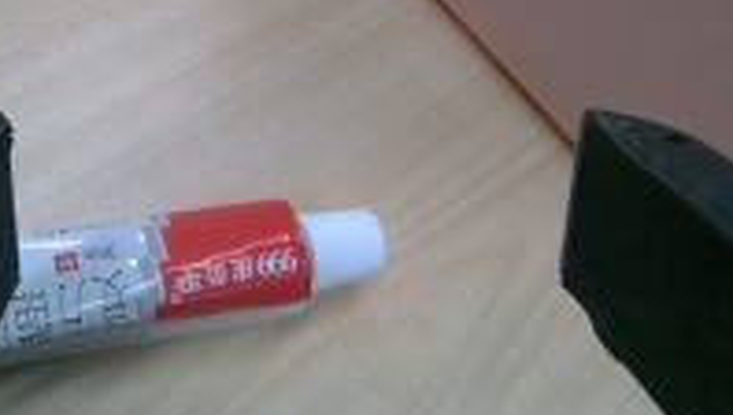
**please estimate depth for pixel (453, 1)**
8.1 inches.

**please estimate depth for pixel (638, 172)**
3.6 inches.

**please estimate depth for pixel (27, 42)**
6.2 inches.

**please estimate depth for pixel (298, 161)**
7.0 inches.

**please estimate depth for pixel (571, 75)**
7.7 inches.

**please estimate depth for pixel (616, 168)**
3.8 inches.

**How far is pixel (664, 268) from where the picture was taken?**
3.5 inches.

